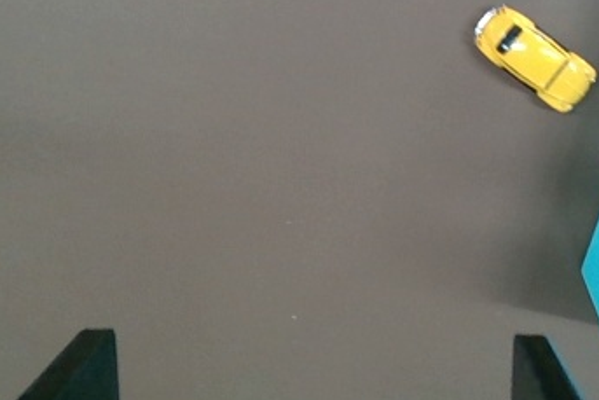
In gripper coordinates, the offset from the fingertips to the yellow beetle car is 5.3 inches to the right, 2.6 inches up and 15.8 inches forward.
